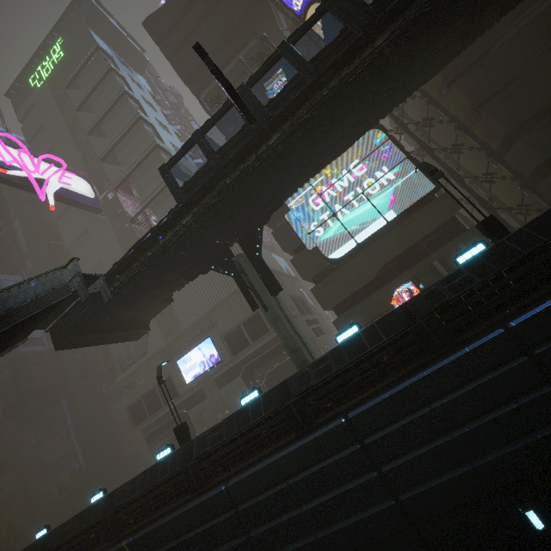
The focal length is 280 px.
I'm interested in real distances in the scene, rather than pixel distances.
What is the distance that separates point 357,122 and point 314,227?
849 centimetres

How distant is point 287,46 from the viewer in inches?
523

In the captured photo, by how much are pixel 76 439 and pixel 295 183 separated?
42230 mm

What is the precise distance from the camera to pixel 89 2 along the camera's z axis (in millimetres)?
45844

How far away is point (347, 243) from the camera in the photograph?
21.0m

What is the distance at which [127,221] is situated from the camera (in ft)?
121

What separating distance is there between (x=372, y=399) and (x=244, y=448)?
5966 millimetres

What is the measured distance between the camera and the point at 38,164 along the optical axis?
33594mm

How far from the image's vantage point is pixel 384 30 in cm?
1187

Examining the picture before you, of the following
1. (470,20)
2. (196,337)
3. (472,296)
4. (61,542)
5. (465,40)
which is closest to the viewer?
(472,296)

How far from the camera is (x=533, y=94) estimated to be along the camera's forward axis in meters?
17.9

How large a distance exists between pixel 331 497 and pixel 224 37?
3799 centimetres

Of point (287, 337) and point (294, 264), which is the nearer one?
point (287, 337)

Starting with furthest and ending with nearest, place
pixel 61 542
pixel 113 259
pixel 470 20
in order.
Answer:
pixel 113 259 > pixel 61 542 > pixel 470 20

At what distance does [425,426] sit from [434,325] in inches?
130

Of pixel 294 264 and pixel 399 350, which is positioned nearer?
pixel 399 350

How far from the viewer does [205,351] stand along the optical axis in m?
29.8

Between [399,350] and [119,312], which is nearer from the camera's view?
[399,350]

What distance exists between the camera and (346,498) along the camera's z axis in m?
9.63

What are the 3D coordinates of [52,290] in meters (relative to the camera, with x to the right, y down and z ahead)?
(-11.08, 0.75, 13.66)

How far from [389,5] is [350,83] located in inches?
130

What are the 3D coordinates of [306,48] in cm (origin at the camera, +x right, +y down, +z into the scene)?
(403, -2910, 3534)

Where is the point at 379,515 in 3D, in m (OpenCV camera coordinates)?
(3.47, 8.02, 9.21)
